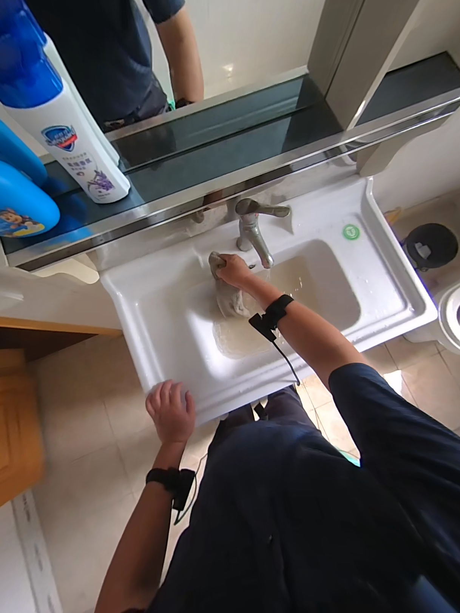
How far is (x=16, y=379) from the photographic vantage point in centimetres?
124.2

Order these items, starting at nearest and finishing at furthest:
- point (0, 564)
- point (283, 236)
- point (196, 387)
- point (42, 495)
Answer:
point (196, 387) < point (283, 236) < point (0, 564) < point (42, 495)

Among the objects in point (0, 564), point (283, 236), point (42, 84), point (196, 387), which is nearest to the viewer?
point (42, 84)

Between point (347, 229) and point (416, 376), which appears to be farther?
point (416, 376)

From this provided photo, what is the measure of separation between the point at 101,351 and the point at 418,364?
1.947 m

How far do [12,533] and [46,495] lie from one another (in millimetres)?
169

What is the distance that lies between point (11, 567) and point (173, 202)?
1801mm

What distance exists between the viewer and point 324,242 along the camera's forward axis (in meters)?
0.651

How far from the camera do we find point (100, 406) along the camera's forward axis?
1.355 metres

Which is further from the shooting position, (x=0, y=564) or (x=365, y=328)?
(x=0, y=564)

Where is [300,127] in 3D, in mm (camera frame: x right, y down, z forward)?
(140, -354, 429)

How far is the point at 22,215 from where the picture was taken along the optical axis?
0.263 m

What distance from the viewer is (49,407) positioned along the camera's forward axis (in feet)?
4.277

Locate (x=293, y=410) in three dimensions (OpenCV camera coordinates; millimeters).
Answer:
(211, 345, 722)

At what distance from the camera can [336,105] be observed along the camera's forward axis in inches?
13.13

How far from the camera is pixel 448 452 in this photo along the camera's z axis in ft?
0.680

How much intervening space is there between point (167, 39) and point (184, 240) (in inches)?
17.56

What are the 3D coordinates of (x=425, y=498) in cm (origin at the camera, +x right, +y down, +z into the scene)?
(16.5, 16.2, 18.4)

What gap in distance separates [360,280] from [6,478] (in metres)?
1.833

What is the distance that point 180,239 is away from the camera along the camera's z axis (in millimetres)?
590

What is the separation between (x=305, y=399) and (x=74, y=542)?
147.7 centimetres

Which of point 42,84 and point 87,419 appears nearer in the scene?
point 42,84

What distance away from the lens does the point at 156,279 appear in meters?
0.612
